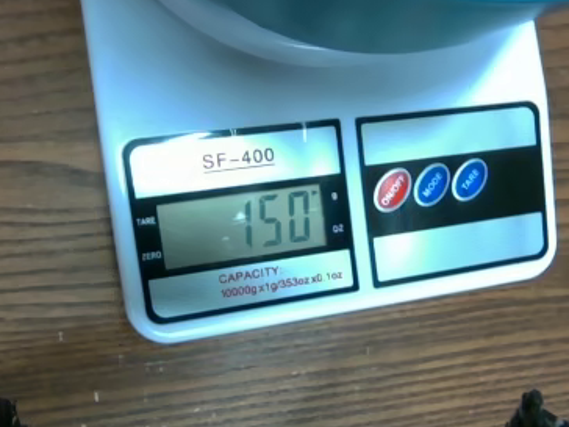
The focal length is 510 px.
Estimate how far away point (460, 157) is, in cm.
17.2
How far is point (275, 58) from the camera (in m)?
0.149
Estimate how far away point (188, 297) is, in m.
0.156
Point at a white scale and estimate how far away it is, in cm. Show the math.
Location: (329, 191)
Endpoints: (104, 158), (544, 100)
Size in the image = √((544 − 104)² + (158 − 100)²) = 444 px
True size ≈ 15.0 cm
Depth = focal length × true size / size in the image = 510 × 15.0 / 444 = 17.2 cm
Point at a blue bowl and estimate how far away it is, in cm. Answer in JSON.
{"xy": [347, 8], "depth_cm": 9.5}
